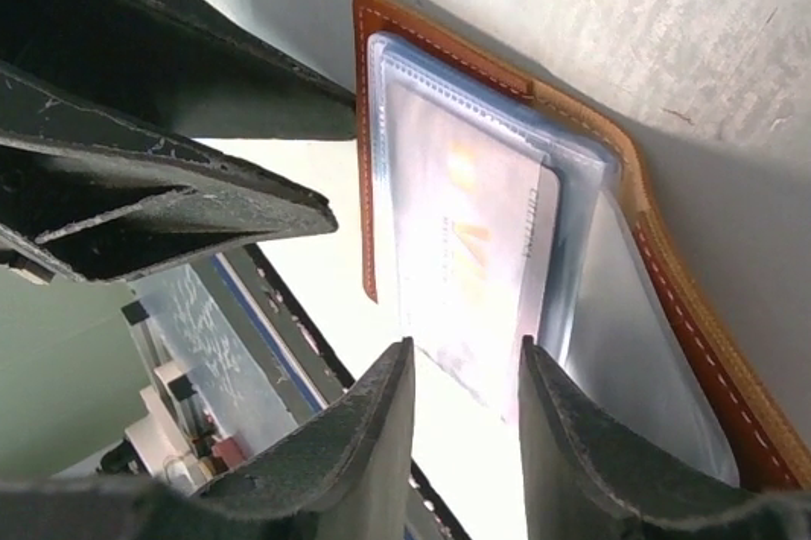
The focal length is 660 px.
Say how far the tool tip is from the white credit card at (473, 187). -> Estimated at 4 cm.
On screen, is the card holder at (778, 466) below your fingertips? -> Yes.
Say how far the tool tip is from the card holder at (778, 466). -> Estimated at 7 cm.
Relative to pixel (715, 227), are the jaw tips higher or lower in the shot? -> The jaw tips are lower in the shot.
